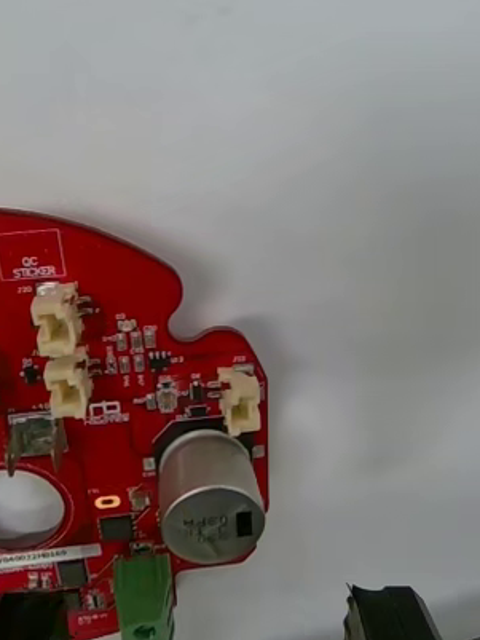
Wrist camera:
The estimated depth of the round red circuit board at (39,441) from the camera is 10 centimetres.
The estimated depth of the point at (94,493) from the camera is 11 centimetres.
The estimated depth of the point at (393,259) from the camera is 11 centimetres.
The estimated depth of the point at (412,163) from the camera is 11 centimetres.
